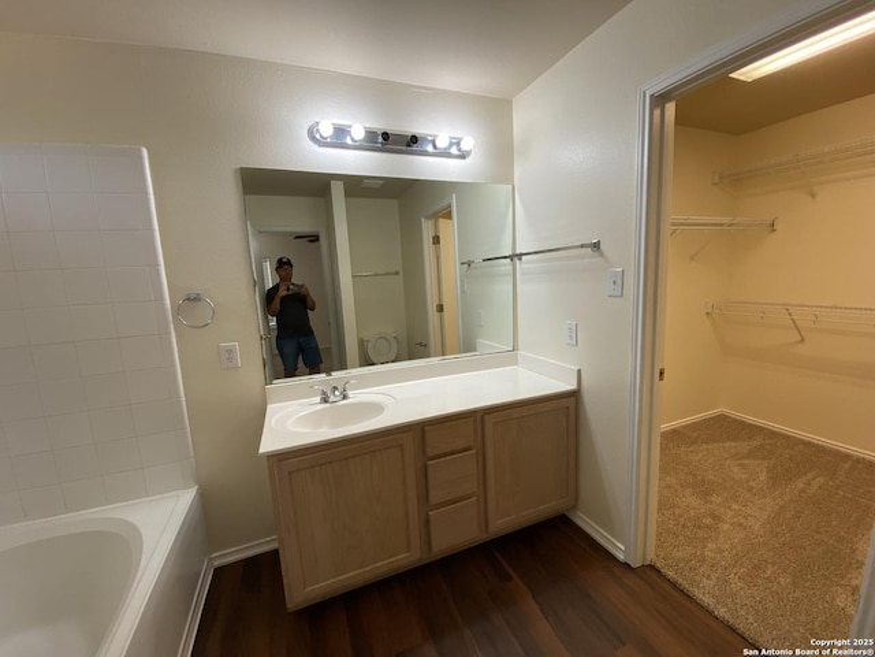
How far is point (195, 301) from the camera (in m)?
1.656
